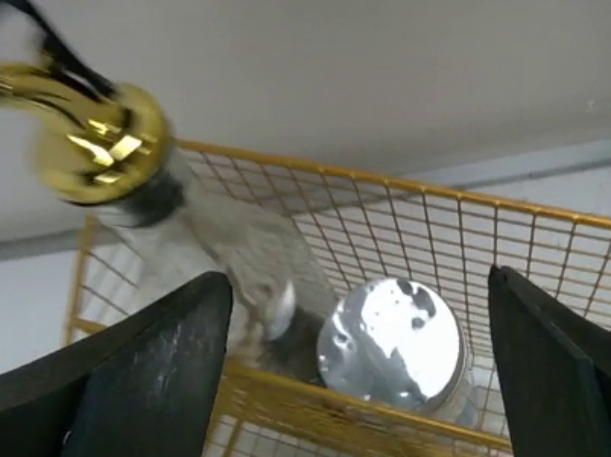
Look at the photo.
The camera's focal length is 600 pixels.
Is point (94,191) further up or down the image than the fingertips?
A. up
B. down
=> A. up
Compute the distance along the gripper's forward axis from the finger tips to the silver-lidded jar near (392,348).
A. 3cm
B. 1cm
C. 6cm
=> A. 3cm
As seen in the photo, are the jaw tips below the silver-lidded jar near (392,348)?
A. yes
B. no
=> B. no
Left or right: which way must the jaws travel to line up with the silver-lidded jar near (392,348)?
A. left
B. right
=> B. right
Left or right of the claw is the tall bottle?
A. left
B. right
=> A. left
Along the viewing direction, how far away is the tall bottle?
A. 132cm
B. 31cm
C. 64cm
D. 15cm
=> D. 15cm
